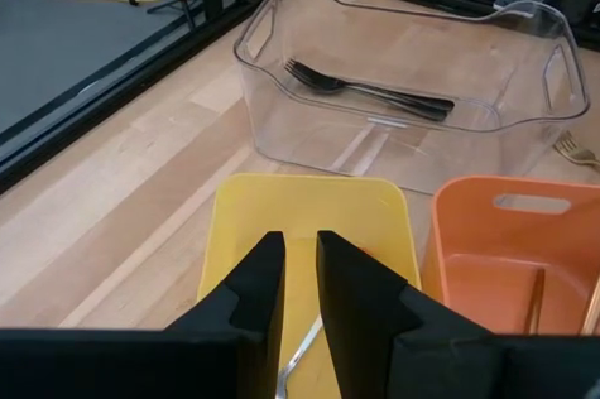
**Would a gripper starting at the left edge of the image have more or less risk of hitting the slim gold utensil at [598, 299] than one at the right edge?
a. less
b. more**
a. less

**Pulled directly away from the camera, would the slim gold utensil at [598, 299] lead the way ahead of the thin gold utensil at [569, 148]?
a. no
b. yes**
a. no

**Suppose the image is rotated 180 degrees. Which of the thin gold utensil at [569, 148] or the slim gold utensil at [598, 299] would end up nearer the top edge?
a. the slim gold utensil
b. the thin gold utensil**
a. the slim gold utensil

